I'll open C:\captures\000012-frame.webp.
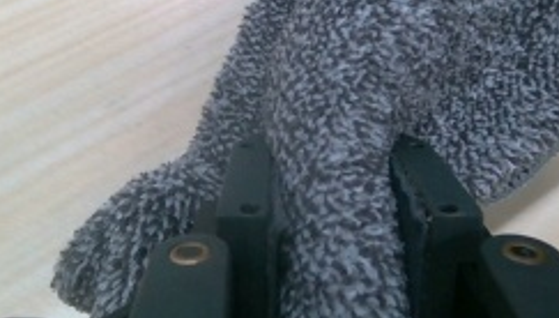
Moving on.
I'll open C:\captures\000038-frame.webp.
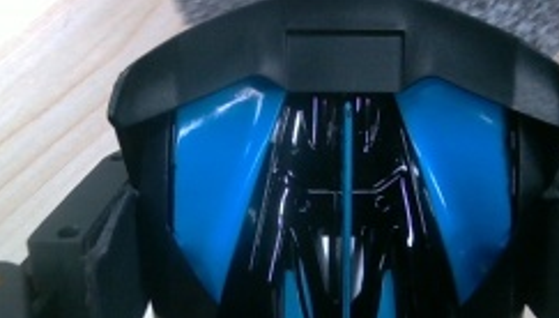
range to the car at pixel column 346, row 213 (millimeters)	71
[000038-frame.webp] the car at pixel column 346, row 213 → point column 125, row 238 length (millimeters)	32
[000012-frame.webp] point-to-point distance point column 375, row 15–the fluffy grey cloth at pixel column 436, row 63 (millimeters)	15
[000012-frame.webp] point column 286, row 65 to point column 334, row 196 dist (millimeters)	30
